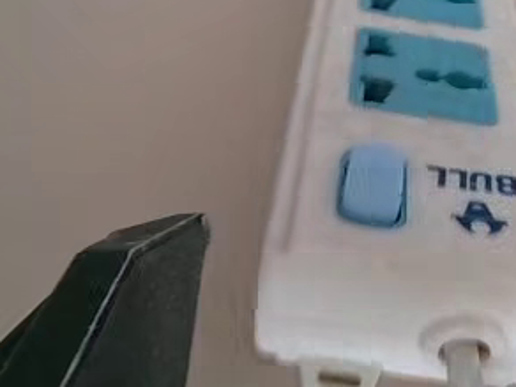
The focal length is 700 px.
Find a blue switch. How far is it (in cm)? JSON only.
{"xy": [373, 168], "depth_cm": 13.4}
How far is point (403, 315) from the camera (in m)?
0.125
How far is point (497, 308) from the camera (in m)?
0.124
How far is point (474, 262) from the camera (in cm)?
12.5
